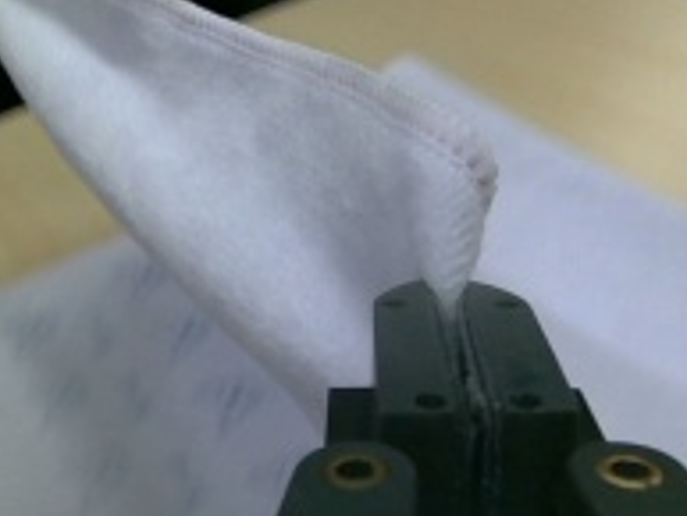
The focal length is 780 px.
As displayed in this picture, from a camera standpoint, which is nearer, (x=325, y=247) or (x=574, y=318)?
(x=325, y=247)

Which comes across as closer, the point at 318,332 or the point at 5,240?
the point at 318,332

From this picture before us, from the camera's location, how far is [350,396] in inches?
3.42

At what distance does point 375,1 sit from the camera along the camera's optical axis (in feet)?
2.169

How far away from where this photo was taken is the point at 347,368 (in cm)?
12.8

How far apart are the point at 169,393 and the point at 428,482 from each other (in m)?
0.276

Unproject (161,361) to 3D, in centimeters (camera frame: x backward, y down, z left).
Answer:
(-35.2, 4.7, 8.2)

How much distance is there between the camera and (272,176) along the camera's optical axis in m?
0.151

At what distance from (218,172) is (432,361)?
0.086 metres

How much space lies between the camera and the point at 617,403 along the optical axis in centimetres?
29.5

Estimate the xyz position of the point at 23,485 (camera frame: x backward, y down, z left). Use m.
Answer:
(-0.312, 0.092, 0.129)

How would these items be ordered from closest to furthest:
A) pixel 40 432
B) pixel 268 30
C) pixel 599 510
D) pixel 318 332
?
pixel 599 510 < pixel 318 332 < pixel 40 432 < pixel 268 30

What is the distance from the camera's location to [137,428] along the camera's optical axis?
0.325 m

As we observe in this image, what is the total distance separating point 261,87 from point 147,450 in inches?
7.88

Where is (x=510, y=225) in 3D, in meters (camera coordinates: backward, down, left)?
(-0.387, -0.016, -0.084)

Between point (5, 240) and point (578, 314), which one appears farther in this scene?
point (5, 240)

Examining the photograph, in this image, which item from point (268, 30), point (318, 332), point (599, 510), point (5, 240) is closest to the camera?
point (599, 510)

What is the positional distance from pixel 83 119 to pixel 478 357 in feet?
0.415

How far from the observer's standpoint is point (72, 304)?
0.388 metres

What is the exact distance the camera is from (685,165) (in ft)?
1.389

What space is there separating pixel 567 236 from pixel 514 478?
1.036ft

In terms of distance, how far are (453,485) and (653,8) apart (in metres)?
0.588

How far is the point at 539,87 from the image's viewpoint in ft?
1.674
